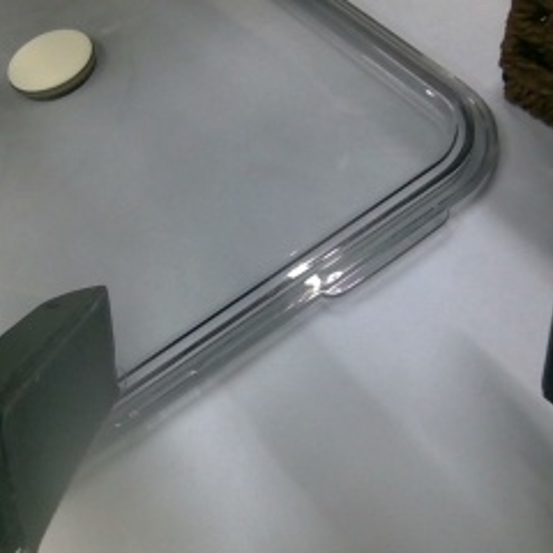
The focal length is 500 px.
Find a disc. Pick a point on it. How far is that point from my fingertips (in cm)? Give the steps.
Where the fingertips would meet: pixel (324, 304), depth ≈ 11.2 cm
Disc: pixel (51, 63), depth ≈ 19.5 cm
Ahead = object depth - fingertip depth = 19.5 - 11.2 = 8.3 cm
Right of the fingertips ≈ -10.0 cm
Down from the fingertips ≈ -9.0 cm
Distance = √(ahead² + right² + down²) = √(8.3² + (-10.0)² + (-9.0)²) = 15.8 cm
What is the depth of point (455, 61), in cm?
16.8
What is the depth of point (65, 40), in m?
0.201
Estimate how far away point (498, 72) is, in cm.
16.2
